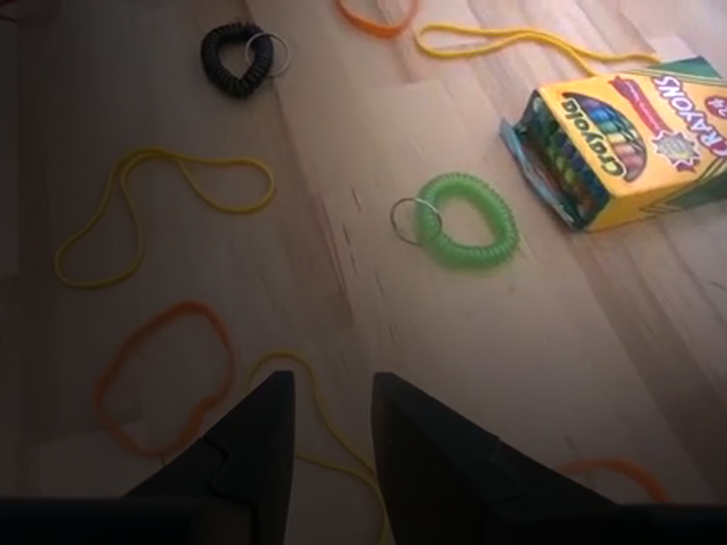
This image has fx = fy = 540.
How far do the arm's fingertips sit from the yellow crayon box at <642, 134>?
around 232mm
